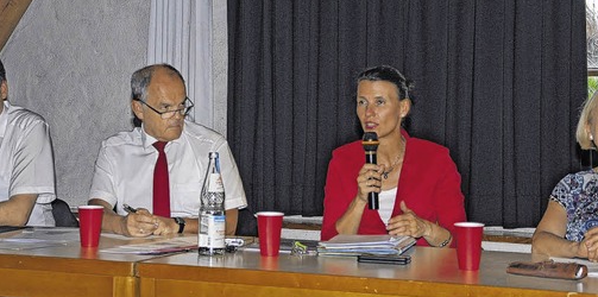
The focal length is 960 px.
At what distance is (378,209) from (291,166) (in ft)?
4.36

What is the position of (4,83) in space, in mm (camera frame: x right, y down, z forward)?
(-1175, -258, 3832)

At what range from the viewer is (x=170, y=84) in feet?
11.8

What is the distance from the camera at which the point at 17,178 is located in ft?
12.1

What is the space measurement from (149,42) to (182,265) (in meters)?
2.56

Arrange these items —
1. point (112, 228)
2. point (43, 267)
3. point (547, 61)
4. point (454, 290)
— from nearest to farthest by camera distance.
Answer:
point (454, 290), point (43, 267), point (112, 228), point (547, 61)

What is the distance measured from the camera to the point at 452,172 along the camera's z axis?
11.1 ft

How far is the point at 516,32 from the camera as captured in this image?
4.18m

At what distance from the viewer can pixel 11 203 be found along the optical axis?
3.62m

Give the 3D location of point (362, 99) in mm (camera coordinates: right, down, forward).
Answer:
(224, -176, 3416)

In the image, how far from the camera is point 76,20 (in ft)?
17.4

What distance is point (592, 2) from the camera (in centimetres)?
422

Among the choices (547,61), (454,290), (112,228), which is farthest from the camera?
(547,61)

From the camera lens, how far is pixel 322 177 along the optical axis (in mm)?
4549

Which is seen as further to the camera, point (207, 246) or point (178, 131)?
point (178, 131)

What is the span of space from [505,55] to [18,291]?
2.41m

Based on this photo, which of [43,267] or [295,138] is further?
[295,138]

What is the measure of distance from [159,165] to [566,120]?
1742 mm

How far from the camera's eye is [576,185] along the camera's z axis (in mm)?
3223

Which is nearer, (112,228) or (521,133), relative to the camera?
(112,228)

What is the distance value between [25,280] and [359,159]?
1284mm

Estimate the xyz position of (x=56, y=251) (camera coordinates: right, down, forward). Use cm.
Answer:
(-71, 30, 280)

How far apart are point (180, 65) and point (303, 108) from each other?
2.27ft
